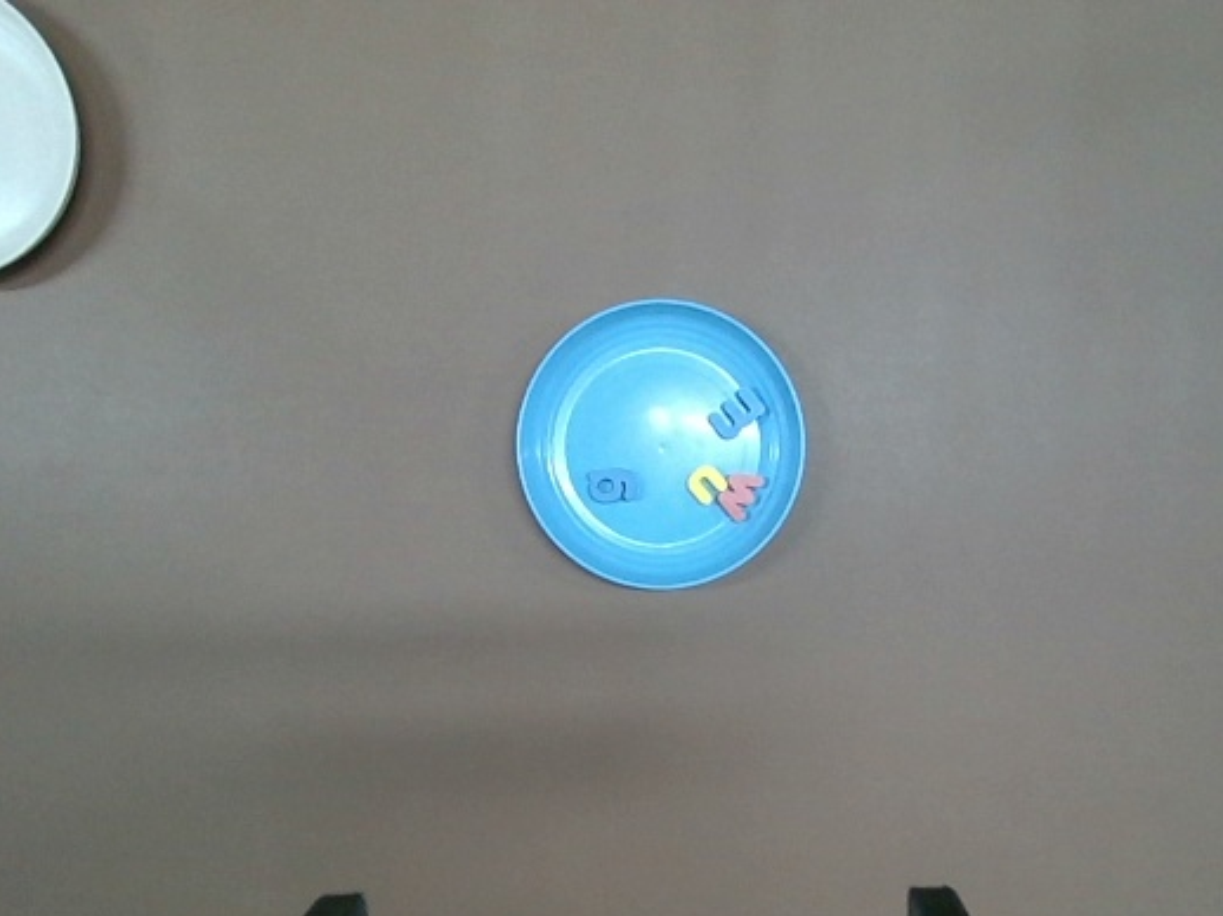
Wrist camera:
[request] will need to grip the sky blue plate at (662, 440), how wide is it
[mm]
[reply] 199 millimeters
[request] What's the distance to the cream-beige plate at (1, 140) from the camera position in mm?
[reply] 614 millimeters
[request] Checking: how far is the sky blue plate at (662, 440) from my camera right now in mm?
[reply] 644 millimeters
